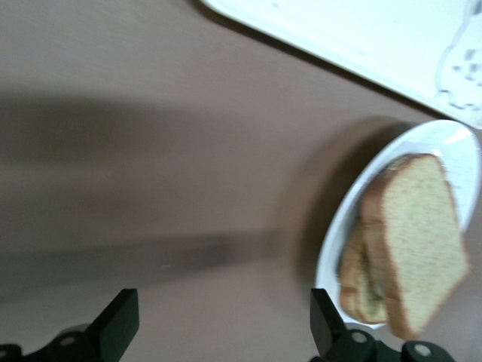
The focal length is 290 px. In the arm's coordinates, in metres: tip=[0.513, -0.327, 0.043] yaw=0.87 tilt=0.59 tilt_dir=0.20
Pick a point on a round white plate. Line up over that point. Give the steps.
Round white plate: at (447, 139)
Where the gripper would land: (196, 249)
Gap right in the picture ~ 0.232 m
Gap up in the picture ~ 0.048 m
Picture right, in the arm's axes = (cos(yaw), sin(yaw)) = (cos(0.87), sin(0.87)) = (0.645, 0.764)
Picture up, in the arm's axes = (-sin(yaw), cos(yaw)) = (-0.764, 0.645)
Move = gap right * picture right + gap up * picture up = 0.232 * (0.645, 0.764) + 0.048 * (-0.764, 0.645) = (0.113, 0.208) m
New position = tip + move = (0.513, -0.327) + (0.113, 0.208) = (0.626, -0.119) m
Distance to move = sqrt(0.113**2 + 0.208**2) = 0.237 m
Lined up before the move (within 0.02 m)? 0.237 >= 0.02, so no
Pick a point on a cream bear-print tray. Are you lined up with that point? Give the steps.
Cream bear-print tray: at (417, 48)
Where the gripper would land: (196, 249)
Gap right in the picture ~ 0.203 m
Gap up in the picture ~ 0.123 m
Picture right, in the arm's axes = (cos(yaw), sin(yaw)) = (cos(0.87), sin(0.87)) = (0.645, 0.764)
Picture up, in the arm's axes = (-sin(yaw), cos(yaw)) = (-0.764, 0.645)
Move = gap right * picture right + gap up * picture up = 0.203 * (0.645, 0.764) + 0.123 * (-0.764, 0.645) = (0.037, 0.234) m
New position = tip + move = (0.513, -0.327) + (0.037, 0.234) = (0.550, -0.093) m
Distance to move = sqrt(0.037**2 + 0.234**2) = 0.237 m
Lined up (within 0.02 m)? 0.237 >= 0.02, so no
